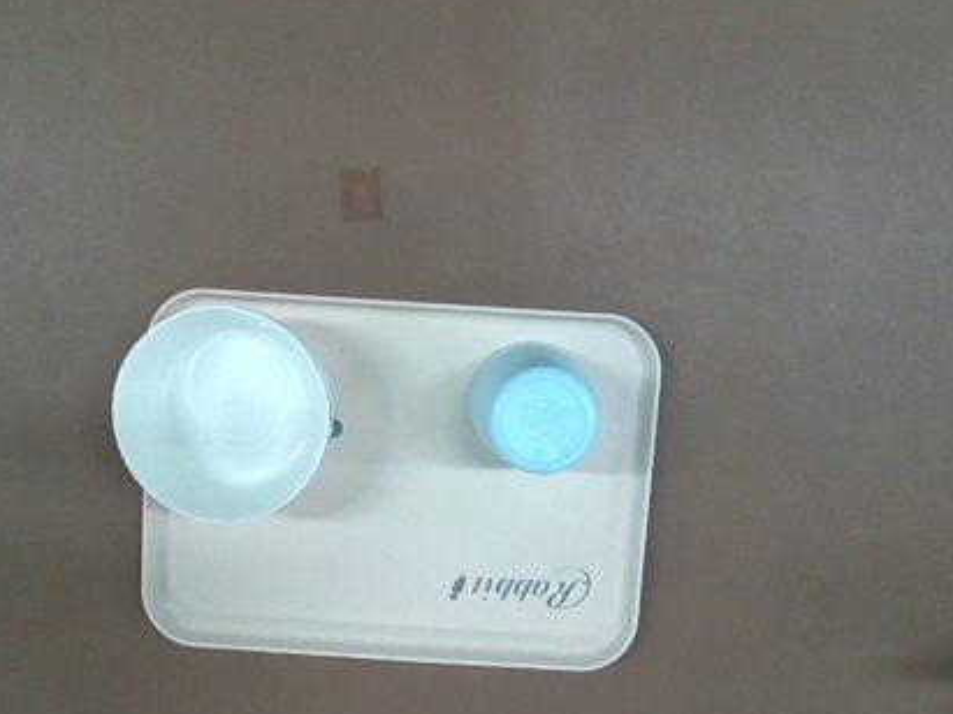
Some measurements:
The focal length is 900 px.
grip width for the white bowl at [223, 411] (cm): 12
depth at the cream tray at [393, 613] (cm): 56
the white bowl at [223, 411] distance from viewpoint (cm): 53
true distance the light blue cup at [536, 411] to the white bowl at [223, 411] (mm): 196
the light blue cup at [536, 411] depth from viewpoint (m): 0.45
